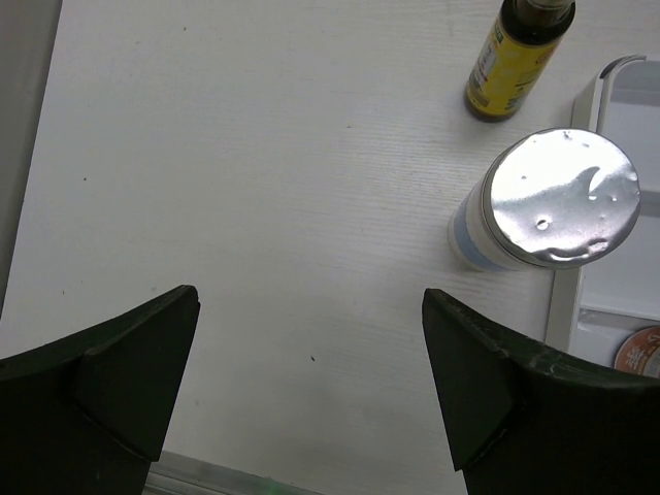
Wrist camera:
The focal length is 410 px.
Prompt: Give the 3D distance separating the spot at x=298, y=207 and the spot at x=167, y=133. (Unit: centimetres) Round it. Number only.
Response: 14

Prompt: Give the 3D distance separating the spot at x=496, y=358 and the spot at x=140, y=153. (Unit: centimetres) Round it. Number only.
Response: 36

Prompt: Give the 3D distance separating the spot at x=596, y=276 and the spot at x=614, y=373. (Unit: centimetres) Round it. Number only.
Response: 25

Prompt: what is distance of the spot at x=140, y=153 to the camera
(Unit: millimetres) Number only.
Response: 366

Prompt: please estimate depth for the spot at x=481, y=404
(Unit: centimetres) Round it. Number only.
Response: 9

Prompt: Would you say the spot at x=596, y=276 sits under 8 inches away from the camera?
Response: nope

